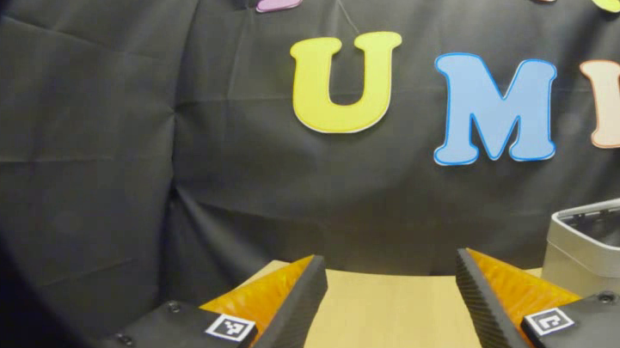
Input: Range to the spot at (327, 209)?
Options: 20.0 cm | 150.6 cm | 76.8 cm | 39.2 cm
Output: 76.8 cm
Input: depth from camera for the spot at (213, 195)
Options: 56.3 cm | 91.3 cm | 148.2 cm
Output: 91.3 cm
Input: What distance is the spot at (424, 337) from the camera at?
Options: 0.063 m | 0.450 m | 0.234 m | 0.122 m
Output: 0.450 m
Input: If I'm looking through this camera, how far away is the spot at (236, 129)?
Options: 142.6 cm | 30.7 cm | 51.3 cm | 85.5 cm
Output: 85.5 cm
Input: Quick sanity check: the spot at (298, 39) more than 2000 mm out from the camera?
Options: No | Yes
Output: No
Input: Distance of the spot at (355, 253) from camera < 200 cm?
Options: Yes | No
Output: Yes
